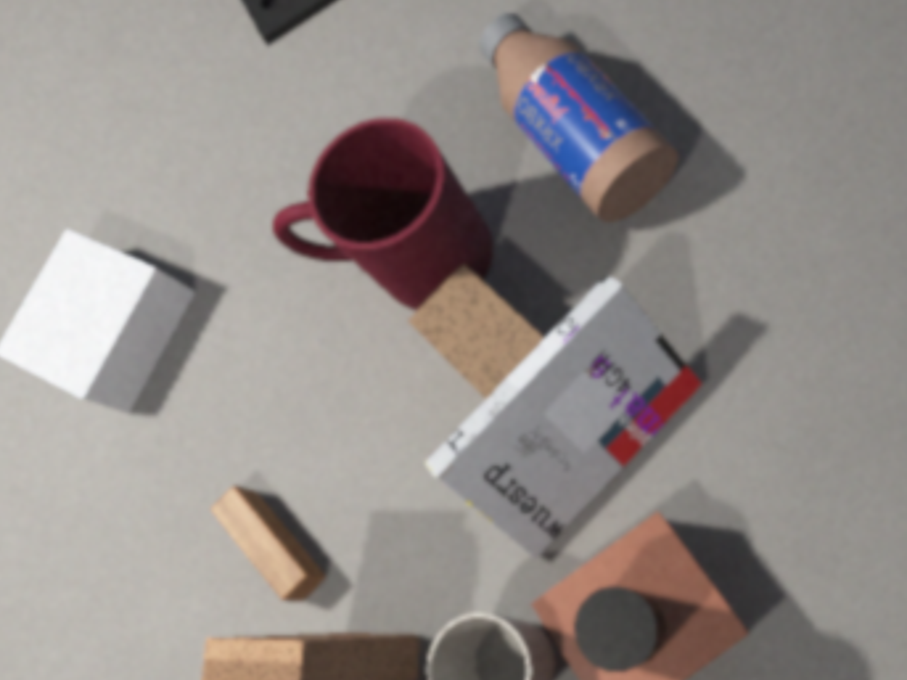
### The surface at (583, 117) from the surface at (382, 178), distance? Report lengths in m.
0.115

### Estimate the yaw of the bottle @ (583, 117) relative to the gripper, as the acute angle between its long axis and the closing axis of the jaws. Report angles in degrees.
55

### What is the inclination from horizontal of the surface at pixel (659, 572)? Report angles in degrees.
0

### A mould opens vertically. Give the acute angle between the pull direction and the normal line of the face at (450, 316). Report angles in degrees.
0

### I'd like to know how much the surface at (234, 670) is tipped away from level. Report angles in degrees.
0

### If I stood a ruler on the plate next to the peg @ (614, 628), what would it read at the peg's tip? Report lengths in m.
0.051

